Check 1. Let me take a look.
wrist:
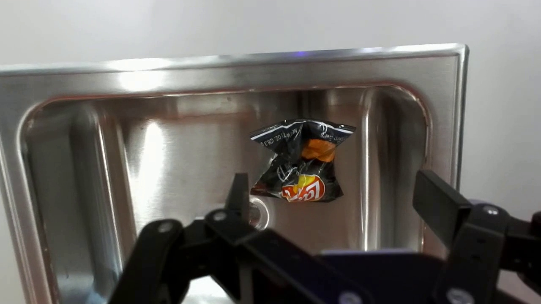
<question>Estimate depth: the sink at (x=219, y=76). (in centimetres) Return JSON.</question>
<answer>{"value_cm": 29.5}</answer>
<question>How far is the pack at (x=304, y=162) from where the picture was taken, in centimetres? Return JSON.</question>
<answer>{"value_cm": 39.5}</answer>
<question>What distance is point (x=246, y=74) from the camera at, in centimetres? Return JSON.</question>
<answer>{"value_cm": 29.4}</answer>
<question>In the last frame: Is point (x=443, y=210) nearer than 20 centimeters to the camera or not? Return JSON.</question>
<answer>{"value": true}</answer>
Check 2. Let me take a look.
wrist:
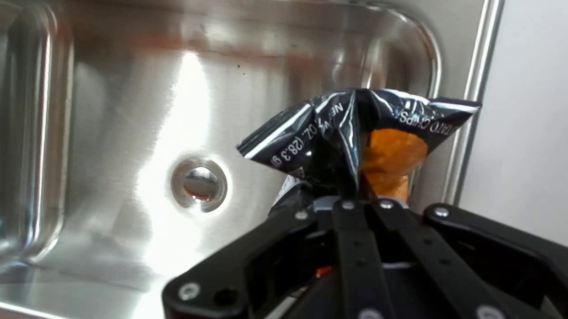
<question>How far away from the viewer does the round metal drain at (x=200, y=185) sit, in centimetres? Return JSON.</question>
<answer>{"value_cm": 37.4}</answer>
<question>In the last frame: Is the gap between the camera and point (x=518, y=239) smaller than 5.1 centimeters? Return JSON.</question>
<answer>{"value": false}</answer>
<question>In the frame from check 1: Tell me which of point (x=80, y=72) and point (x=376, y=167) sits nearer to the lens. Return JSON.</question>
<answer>{"value": "point (x=80, y=72)"}</answer>
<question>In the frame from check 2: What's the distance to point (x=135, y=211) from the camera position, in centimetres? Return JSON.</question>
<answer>{"value_cm": 38.9}</answer>
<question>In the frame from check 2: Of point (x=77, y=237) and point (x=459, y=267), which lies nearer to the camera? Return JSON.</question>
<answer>{"value": "point (x=459, y=267)"}</answer>
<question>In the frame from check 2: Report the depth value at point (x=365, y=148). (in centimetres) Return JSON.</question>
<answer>{"value_cm": 14.8}</answer>
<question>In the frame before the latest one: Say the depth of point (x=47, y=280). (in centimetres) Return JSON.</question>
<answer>{"value_cm": 34.1}</answer>
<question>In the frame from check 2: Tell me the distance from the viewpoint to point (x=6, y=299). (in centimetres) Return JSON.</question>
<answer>{"value_cm": 31.7}</answer>
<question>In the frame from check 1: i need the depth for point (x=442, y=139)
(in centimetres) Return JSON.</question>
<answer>{"value_cm": 30.7}</answer>
